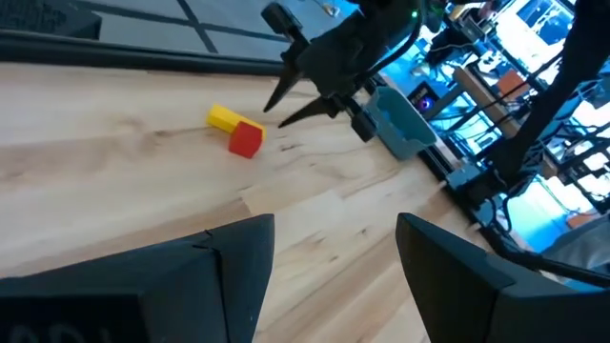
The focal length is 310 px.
Q: The red cube seen at (246, 136) right of jaws? Answer in JSON.
A: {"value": false}
Q: If the gripper's fingertips can go 200 mm, is the yellow block seen at (223, 118) too far away to reach in a straight line? Answer in JSON.
A: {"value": true}
